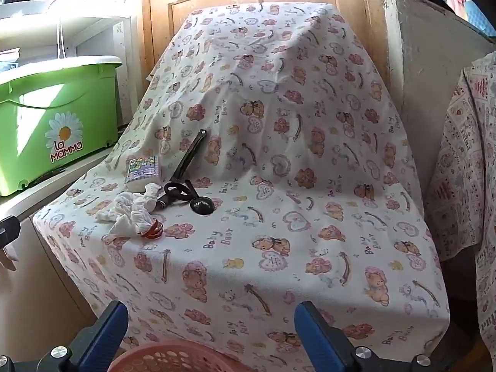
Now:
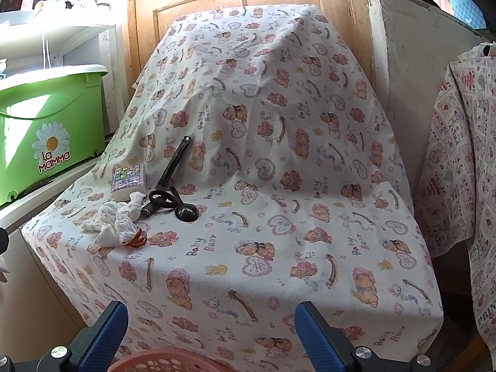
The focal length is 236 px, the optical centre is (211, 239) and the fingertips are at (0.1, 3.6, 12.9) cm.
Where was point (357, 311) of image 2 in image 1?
[369, 309]
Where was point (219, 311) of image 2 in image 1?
[233, 304]
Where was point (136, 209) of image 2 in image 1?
[152, 201]
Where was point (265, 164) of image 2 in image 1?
[280, 161]
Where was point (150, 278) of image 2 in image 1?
[166, 269]
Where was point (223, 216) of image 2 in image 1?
[239, 211]
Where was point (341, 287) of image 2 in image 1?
[354, 285]
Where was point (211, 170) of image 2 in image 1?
[227, 164]
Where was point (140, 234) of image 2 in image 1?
[156, 225]
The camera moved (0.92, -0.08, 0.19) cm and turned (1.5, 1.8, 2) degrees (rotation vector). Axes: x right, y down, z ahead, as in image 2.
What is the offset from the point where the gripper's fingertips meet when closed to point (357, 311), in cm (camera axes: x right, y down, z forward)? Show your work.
Match in image 1: (369, 309)
Lens distortion: too large to triangulate
Depth by eye ~ 15.3 cm
Right of the camera ~ 11.5 cm
Down from the camera ~ 5.7 cm
From the fingertips = (right, down, depth) - fingertips = (11.5, 5.7, 15.3) - (0.1, 3.6, 12.9) = (11.4, 2.1, 2.4) cm
Between the fingers? no
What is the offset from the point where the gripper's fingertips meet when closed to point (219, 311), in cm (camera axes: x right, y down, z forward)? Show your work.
Match in image 1: (233, 304)
Lens distortion: small
Corrected for the turn = (233, 304) rotated by (-1.5, -1.8, -2) degrees = (228, 310)
Parallax in x = 228 - 219 = 9 px, too small to triangulate
Depth by eye ~ 20.4 cm
Right of the camera ~ 0.7 cm
Down from the camera ~ 6.5 cm
From the fingertips = (right, down, depth) - fingertips = (0.7, 6.5, 20.4) - (0.1, 3.6, 12.9) = (0.6, 2.9, 7.5) cm
Between the fingers? no
